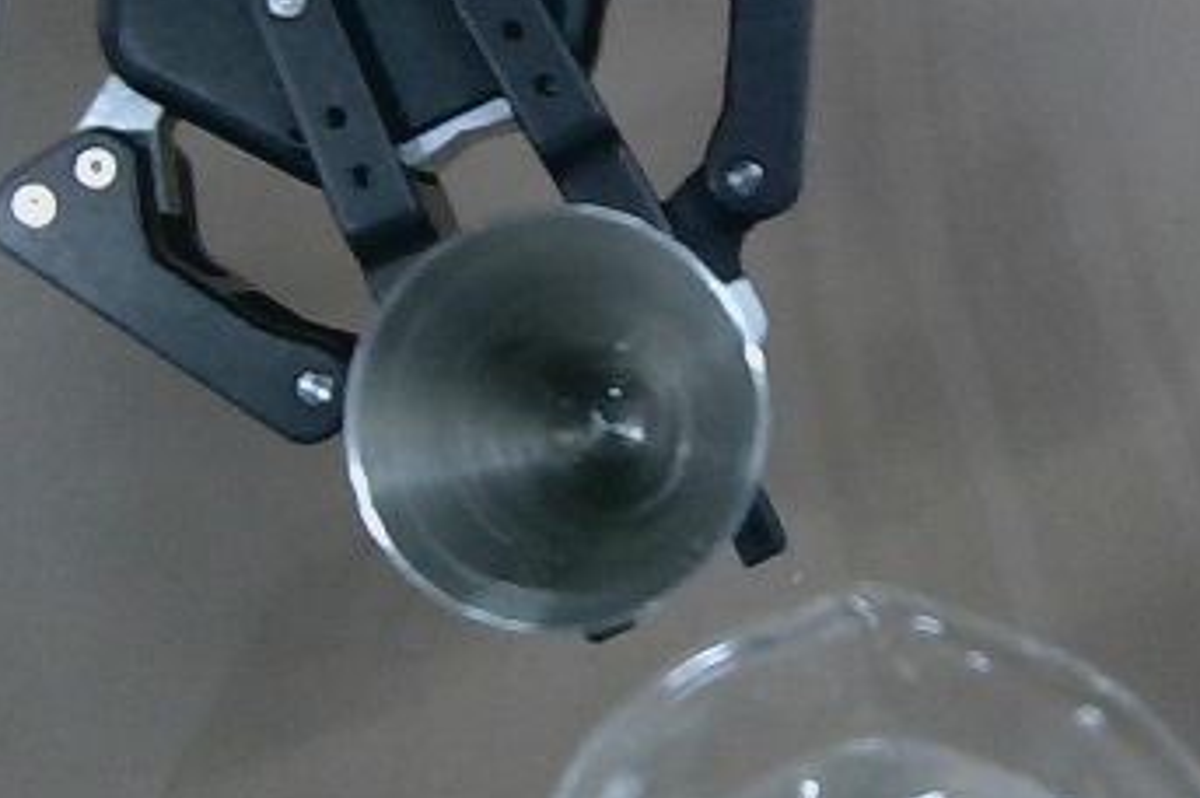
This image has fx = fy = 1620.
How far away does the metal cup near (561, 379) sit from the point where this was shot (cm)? 21 centimetres
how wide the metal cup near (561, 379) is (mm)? 47 millimetres
